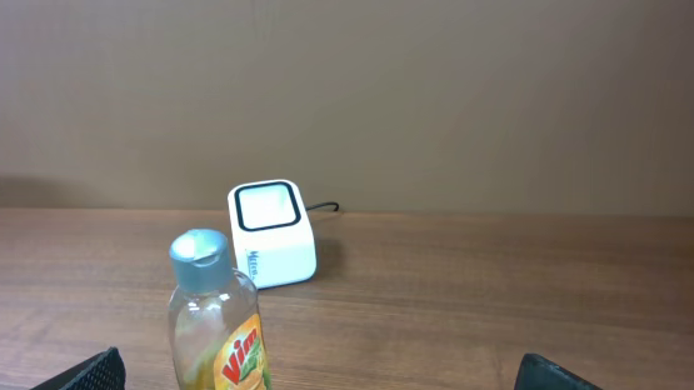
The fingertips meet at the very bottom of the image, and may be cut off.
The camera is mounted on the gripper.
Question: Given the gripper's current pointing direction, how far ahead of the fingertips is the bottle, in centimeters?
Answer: About 11.5 cm

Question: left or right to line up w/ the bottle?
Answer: Left

